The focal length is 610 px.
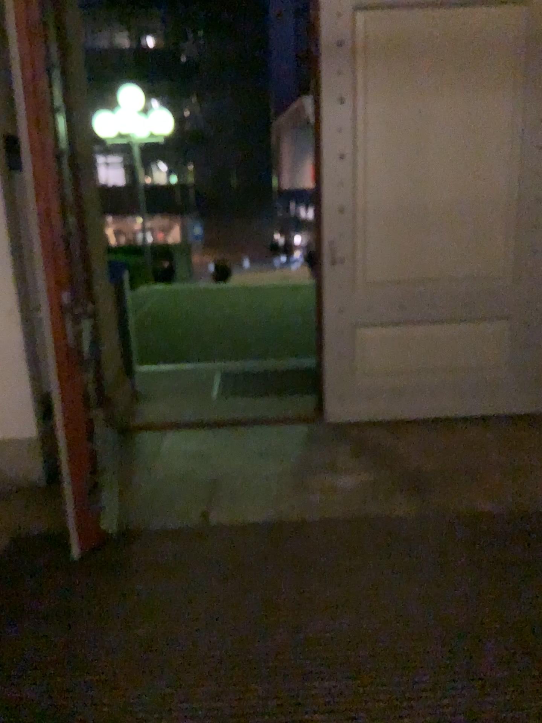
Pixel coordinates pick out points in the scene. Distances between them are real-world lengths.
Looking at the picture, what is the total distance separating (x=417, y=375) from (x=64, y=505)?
2370 millimetres

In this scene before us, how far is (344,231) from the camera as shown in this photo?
3.75 m

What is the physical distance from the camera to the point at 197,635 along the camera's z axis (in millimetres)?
2168

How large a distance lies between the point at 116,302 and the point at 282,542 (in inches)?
89.8

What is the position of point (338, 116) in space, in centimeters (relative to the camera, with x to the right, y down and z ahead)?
(40, -139, 359)

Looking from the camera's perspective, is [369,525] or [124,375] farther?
[124,375]

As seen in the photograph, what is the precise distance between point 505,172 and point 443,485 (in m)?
1.92

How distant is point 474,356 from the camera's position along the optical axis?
3969 mm

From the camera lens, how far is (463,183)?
145 inches

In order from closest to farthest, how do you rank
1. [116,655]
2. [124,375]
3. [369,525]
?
[116,655]
[369,525]
[124,375]

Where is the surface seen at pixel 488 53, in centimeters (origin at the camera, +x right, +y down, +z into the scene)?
(126, -172, 353)

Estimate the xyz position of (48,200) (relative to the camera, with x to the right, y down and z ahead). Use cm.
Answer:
(-84, -58, 232)

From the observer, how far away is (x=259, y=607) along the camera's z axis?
2303 mm

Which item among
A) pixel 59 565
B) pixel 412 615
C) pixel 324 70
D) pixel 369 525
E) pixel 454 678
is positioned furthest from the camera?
pixel 324 70

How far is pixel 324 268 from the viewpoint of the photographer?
3.83 m

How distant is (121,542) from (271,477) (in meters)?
0.91

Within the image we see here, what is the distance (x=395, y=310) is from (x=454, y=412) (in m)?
0.80

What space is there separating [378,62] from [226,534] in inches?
108

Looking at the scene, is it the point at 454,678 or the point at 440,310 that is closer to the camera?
the point at 454,678

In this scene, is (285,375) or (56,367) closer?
(56,367)

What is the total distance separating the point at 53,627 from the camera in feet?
7.31

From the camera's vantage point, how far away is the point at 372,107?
3.59 meters

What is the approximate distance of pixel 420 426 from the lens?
3951 mm
